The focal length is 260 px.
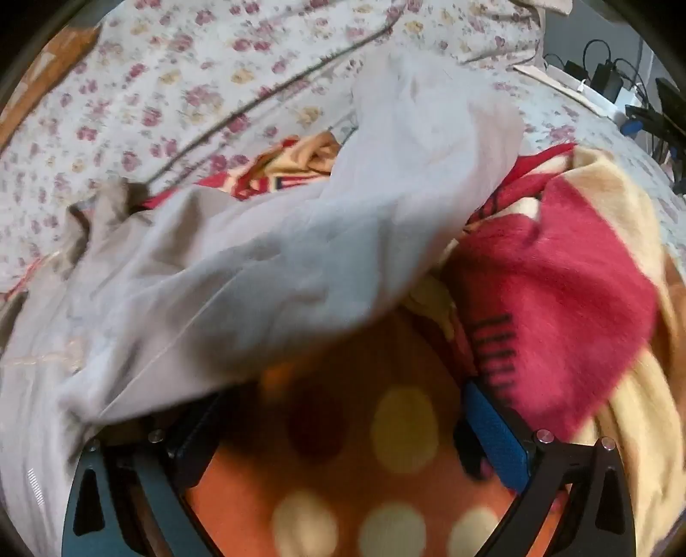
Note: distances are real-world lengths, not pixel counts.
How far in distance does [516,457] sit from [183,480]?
0.331ft

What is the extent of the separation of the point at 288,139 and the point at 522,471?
0.294 meters

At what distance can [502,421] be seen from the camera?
72 millimetres

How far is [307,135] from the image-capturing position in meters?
0.226

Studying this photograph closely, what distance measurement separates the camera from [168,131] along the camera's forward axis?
0.184m

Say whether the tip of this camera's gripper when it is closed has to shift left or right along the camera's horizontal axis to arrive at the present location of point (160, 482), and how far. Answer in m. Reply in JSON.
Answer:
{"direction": "left", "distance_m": 0.049}

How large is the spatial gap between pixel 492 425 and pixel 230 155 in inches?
11.61

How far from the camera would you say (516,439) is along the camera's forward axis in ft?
0.202

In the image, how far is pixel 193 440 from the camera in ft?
0.214

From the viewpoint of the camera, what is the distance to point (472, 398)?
9.5 centimetres

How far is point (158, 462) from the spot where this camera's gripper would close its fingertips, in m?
0.096

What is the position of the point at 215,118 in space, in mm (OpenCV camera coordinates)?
(-128, -182, 191)

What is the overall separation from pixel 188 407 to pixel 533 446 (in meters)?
0.117

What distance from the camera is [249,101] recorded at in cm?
18.9

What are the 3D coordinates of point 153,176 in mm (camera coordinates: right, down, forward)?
(-207, -136, 205)

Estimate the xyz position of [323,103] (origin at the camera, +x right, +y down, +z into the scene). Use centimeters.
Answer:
(-2.2, -19.7, 20.6)

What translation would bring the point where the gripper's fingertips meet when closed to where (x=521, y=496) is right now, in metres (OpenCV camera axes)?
(0.044, 0.014, -0.087)

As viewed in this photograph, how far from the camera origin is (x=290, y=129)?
21.8 cm

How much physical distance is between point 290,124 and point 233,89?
2.92 inches

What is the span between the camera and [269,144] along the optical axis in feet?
0.734
